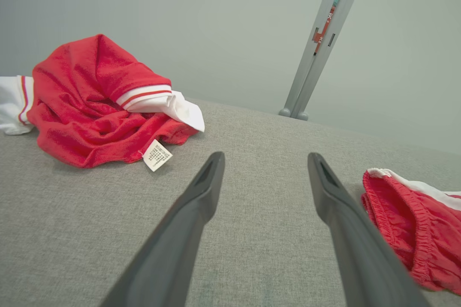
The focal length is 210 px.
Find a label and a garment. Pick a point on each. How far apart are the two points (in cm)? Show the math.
Label: pixel (158, 155), depth ~ 22.5 cm
Garment: pixel (94, 84), depth ~ 24.2 cm
Gap in the image plane ~ 12.0 cm
Depth gap = 24.2 - 22.5 = 1.7 cm
Distance = sqrt(gap in the image plane**2 + depth gap**2) = sqrt(12.0**2 + 1.7**2) = 12.1 cm
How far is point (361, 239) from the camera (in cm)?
6.3
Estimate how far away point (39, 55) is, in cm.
59.7
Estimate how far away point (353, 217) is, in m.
0.070
